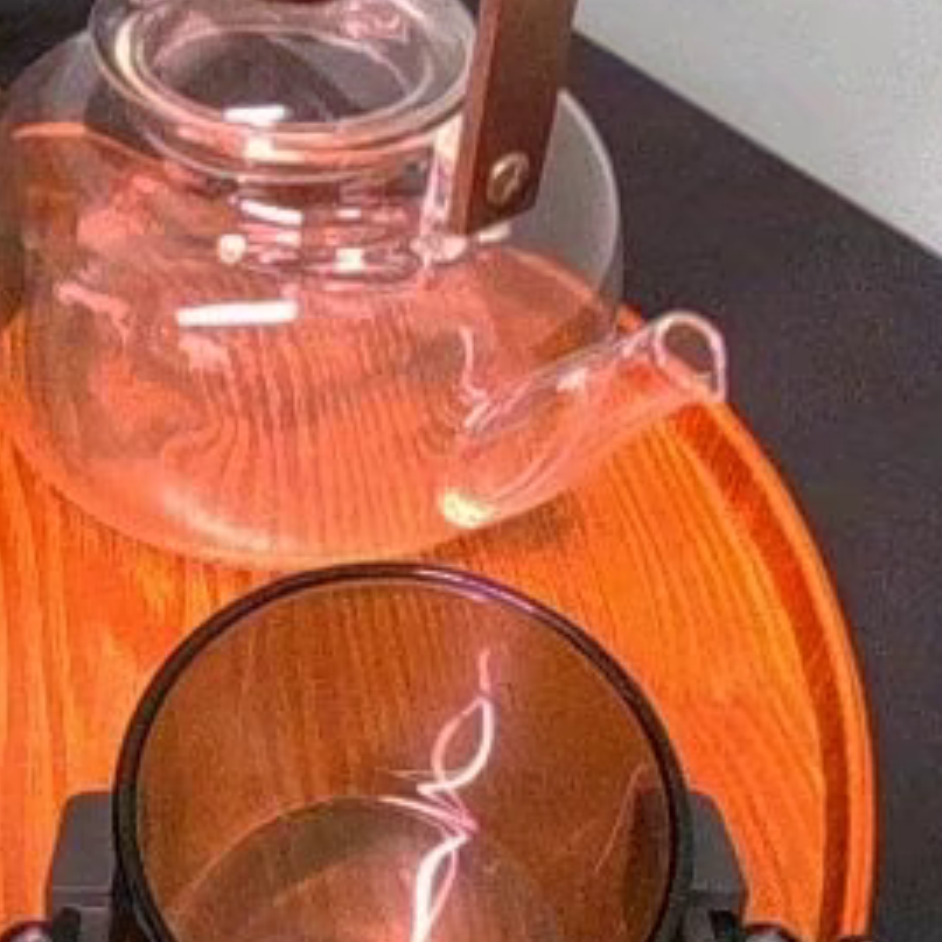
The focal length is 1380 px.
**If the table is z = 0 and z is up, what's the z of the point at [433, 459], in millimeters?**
44 mm

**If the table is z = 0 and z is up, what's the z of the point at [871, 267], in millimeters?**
0 mm

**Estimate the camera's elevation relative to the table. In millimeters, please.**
223 mm

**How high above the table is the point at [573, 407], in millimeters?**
64 mm

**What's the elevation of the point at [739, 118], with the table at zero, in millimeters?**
0 mm

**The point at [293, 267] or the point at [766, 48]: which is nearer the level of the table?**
The point at [766, 48]

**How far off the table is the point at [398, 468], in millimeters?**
42 mm

